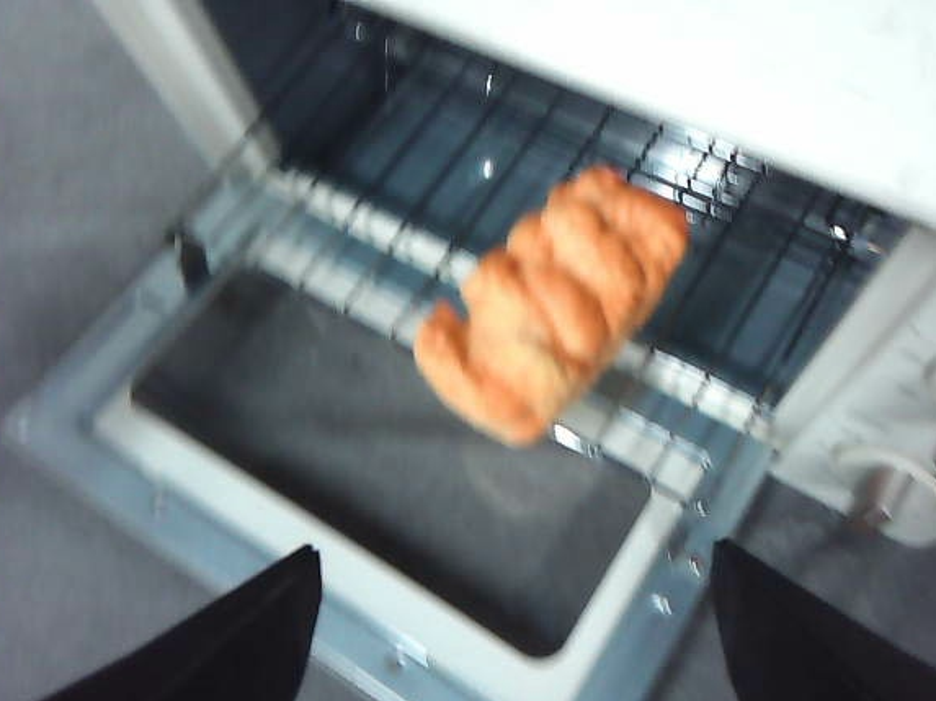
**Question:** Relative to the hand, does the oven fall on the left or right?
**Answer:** right

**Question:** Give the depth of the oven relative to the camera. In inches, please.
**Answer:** 8.4

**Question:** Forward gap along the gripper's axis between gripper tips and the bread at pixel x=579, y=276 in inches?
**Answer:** 5.6

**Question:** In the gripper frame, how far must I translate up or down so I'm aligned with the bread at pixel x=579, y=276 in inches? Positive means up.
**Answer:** +0.7

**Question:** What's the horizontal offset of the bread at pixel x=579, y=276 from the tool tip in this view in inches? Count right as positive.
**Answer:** +0.8

